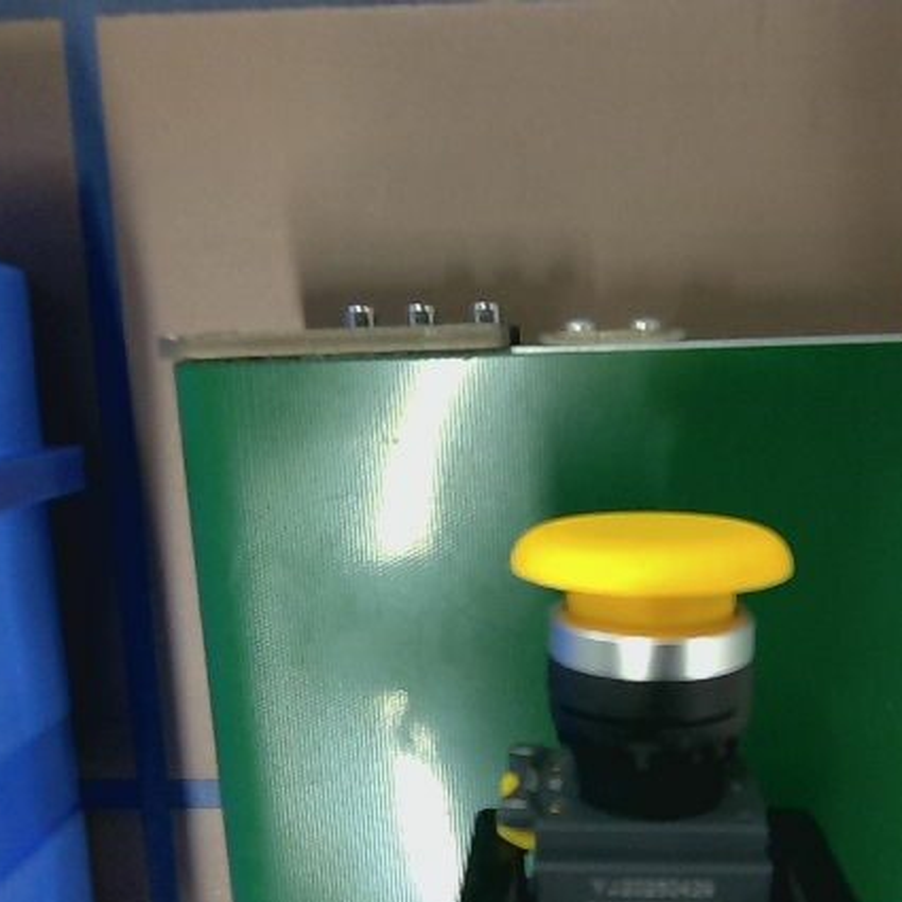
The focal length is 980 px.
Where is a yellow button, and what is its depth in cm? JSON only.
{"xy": [658, 574], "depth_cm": 13.3}
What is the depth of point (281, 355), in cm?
22.0
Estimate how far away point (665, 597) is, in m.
0.14
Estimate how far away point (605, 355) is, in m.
0.22
